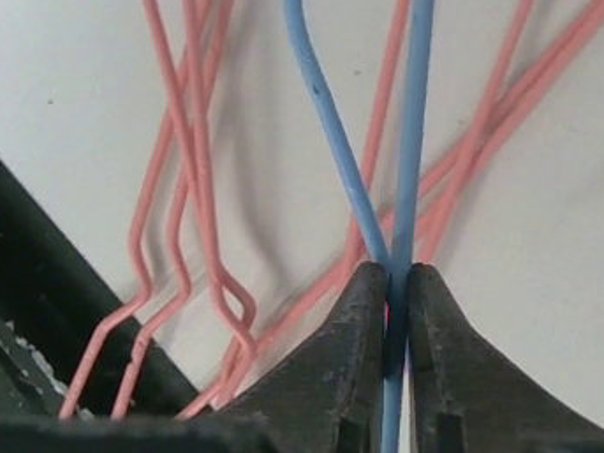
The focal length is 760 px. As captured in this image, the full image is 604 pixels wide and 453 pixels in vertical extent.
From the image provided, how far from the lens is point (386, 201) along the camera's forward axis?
249mm

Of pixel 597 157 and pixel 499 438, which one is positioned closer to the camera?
pixel 499 438

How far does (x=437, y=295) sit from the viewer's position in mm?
121

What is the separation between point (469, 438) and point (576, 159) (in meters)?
0.17

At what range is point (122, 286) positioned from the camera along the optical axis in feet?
0.96

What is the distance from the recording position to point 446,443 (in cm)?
6.6

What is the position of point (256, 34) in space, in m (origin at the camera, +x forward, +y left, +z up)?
(0.258, 0.015, 0.065)

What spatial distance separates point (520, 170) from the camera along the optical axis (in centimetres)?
23.1

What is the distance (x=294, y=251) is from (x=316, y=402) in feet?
0.59

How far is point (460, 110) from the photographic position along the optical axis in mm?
236

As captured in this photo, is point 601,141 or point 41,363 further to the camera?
point 41,363

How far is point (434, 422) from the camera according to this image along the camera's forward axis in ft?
0.24

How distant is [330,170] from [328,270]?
0.03 m

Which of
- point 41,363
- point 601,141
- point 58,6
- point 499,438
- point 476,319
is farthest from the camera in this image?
point 41,363

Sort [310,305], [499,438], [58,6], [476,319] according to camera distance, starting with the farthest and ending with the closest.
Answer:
[58,6], [310,305], [476,319], [499,438]

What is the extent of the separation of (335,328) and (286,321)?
0.532 ft

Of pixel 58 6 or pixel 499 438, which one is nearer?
pixel 499 438

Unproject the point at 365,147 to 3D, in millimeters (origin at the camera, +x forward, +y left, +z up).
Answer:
(249, -21, 26)

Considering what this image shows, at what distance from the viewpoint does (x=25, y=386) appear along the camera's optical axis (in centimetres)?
31.0

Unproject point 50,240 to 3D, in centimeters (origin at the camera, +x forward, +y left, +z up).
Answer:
(30.9, 9.5, -0.5)

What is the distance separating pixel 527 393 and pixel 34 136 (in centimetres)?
25.2

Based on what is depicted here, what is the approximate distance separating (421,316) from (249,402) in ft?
0.12

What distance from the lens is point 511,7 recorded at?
226 mm
